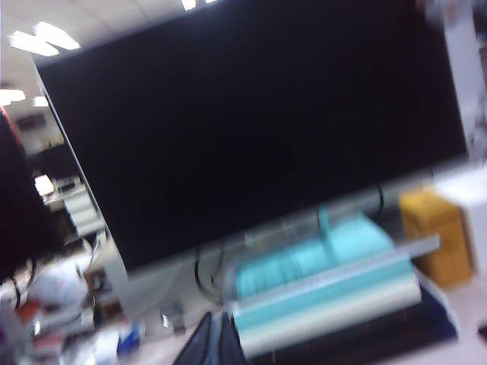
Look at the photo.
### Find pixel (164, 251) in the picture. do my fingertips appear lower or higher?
Lower

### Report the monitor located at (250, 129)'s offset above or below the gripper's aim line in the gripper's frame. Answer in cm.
10.6 cm down

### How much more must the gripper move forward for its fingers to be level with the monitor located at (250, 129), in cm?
Around 38.0 cm

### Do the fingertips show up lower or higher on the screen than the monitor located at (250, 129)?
Lower

